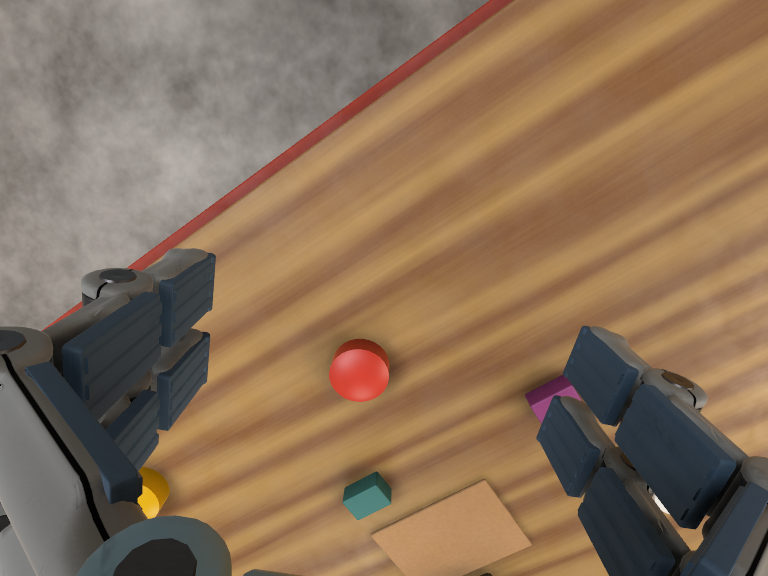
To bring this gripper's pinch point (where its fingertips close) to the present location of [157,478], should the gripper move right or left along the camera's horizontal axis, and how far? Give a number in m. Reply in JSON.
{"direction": "left", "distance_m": 0.248}

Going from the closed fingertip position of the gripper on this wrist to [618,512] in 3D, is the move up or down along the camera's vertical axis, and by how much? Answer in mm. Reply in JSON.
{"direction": "down", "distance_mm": 35}

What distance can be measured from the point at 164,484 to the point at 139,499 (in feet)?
0.089

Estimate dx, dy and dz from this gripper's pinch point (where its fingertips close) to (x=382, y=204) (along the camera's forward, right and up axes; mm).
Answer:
(224, -3, 94)

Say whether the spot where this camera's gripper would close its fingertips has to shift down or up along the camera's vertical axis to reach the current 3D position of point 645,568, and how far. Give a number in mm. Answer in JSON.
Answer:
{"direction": "down", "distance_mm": 43}

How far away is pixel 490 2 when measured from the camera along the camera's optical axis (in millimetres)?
359

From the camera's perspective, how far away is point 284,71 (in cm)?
111.0

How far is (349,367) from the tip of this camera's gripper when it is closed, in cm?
25.3

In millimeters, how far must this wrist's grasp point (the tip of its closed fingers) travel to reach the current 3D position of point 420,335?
267

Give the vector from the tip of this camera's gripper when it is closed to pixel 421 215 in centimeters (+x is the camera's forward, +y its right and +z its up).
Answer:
(22.7, 3.1, 8.5)

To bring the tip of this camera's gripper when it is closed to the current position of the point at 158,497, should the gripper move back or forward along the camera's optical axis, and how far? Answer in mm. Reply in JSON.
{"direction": "forward", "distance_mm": 312}

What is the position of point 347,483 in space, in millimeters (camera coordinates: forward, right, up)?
(472, -40, -214)

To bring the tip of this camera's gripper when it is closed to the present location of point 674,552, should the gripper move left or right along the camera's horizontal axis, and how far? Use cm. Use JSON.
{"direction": "right", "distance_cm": 6.7}

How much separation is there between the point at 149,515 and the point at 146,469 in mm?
47

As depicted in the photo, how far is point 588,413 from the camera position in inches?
5.67

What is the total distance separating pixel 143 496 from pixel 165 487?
2.5cm

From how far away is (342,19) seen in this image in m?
1.069

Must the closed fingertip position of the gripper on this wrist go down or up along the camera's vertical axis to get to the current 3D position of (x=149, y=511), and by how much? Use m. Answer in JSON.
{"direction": "down", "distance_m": 0.215}

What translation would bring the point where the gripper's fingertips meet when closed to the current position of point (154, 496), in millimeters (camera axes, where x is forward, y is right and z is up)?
(308, -245, -198)

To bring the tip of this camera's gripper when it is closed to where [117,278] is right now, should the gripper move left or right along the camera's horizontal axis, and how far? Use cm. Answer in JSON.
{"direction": "left", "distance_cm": 6.5}
